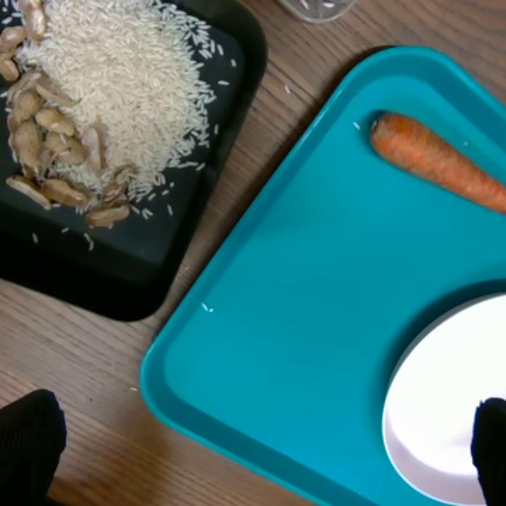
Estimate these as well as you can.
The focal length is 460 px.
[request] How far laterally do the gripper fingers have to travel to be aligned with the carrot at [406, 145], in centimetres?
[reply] right: 8.0
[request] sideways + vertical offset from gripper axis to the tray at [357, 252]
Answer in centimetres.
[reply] right: 6.0 / down: 6.4
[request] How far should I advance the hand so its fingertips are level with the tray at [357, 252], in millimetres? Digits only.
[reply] 211
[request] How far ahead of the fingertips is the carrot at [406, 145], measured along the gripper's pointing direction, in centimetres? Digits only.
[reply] 19.8
